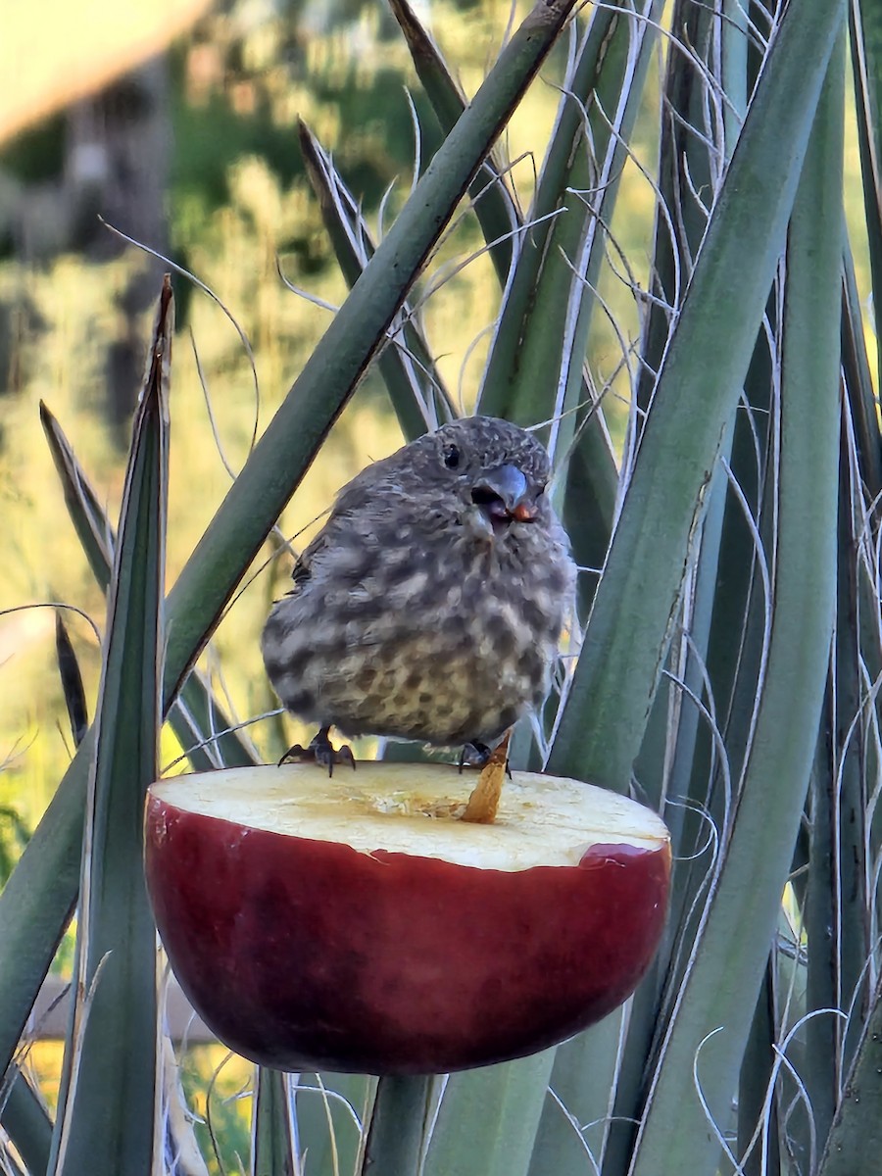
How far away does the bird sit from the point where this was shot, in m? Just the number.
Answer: 0.325
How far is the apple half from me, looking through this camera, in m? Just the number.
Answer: 0.239
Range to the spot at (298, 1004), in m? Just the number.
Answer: 0.242
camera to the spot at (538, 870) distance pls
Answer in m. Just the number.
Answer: 0.241
